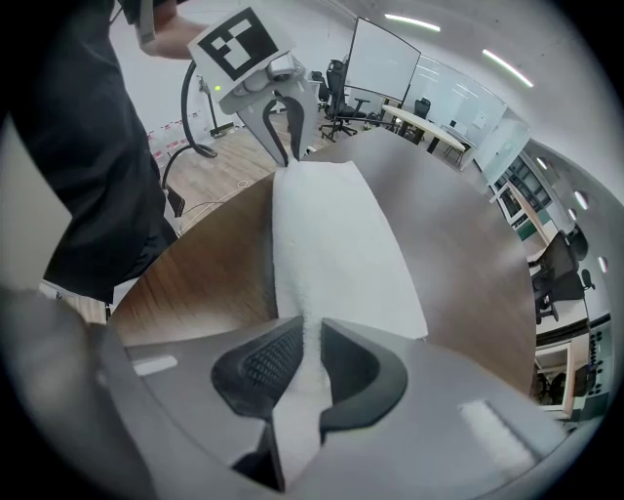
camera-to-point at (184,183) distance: 124cm
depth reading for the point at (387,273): 14cm
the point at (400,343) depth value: 6cm
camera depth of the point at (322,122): 237cm
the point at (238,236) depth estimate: 16cm
